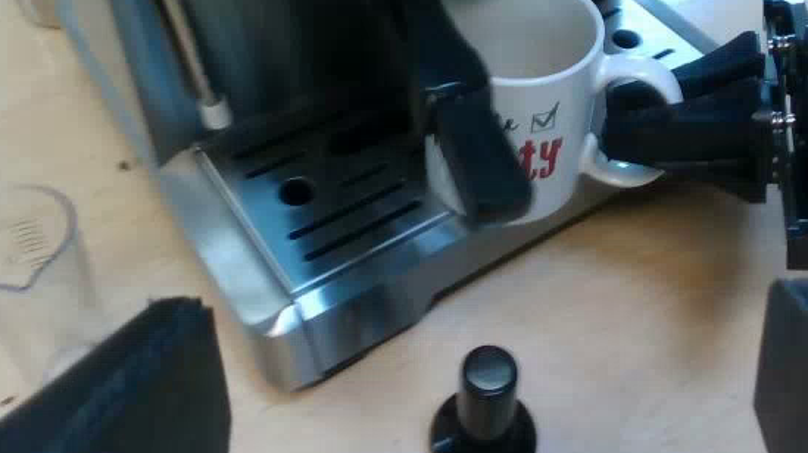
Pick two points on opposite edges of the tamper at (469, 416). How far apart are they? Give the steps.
Real size ≈ 4.4 cm
Endpoints: (436, 416), (530, 416)
Size in the image = 530 - 436 = 94 px
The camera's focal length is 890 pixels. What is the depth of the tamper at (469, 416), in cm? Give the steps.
Depth = focal length · real size / size in the image = 890 · 4.4 / 94 = 41.7 cm
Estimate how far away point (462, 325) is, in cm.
46.1
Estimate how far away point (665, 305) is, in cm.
47.4
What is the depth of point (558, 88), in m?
0.374
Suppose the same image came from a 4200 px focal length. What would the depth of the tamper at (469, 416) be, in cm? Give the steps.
Depth = focal length · real size / size in the image = 4200 · 4.4 / 94 = 196.6 cm
